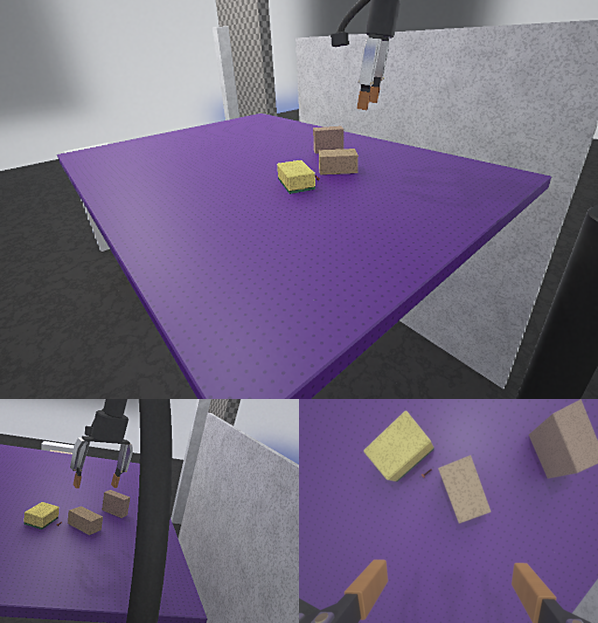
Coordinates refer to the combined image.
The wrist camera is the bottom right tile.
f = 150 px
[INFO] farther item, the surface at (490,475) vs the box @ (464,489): The surface at (490,475).
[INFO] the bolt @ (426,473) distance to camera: 259 millimeters.
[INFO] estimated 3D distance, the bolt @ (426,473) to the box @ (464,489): 81 millimeters.
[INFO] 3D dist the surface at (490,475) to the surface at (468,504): 77 millimeters.
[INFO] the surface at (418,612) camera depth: 294 millimeters.
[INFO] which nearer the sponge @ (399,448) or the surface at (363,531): The sponge @ (399,448).
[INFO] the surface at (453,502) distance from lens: 222 millimeters.
